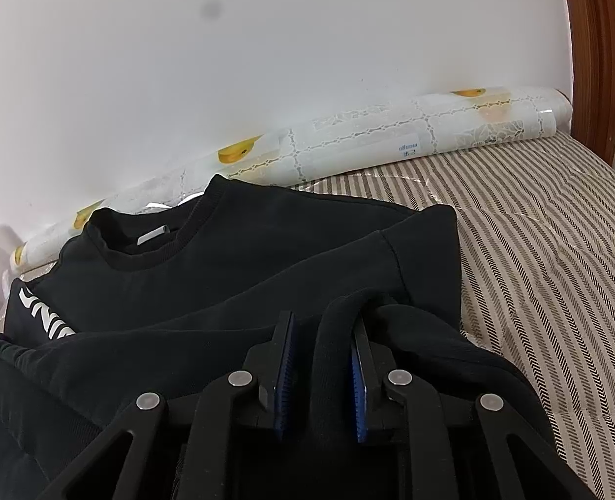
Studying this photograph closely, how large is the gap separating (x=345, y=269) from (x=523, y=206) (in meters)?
0.151

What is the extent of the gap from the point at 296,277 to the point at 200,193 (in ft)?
0.584

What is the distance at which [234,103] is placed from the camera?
10.22 inches

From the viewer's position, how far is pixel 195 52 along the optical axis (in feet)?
0.723

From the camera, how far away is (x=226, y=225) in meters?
0.239

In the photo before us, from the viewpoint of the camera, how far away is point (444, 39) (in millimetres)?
212

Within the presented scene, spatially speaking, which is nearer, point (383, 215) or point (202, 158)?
point (383, 215)

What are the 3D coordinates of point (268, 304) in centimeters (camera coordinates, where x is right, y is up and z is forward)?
(-2.1, -2.9, 16.0)

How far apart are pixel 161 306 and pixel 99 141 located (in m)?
0.221

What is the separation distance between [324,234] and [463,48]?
0.753 ft

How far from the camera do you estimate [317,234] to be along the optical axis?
8.38 inches

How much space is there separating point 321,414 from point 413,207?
17.3 cm

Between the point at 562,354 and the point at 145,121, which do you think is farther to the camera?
the point at 145,121

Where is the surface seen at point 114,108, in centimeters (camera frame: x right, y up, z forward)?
(-20.7, 14.9, 24.8)

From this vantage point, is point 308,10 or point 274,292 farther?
point 308,10

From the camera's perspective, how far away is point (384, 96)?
0.842 ft

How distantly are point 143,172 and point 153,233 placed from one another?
0.086m

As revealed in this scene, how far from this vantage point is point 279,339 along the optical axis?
97 millimetres

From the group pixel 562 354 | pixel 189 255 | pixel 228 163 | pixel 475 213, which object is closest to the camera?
pixel 562 354

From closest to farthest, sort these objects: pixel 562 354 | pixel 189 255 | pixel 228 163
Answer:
pixel 562 354 < pixel 189 255 < pixel 228 163

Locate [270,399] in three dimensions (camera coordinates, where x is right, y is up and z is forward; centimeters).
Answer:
(-1.0, -3.9, 7.2)

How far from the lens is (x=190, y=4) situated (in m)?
0.189

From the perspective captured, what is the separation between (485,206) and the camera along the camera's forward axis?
0.198m
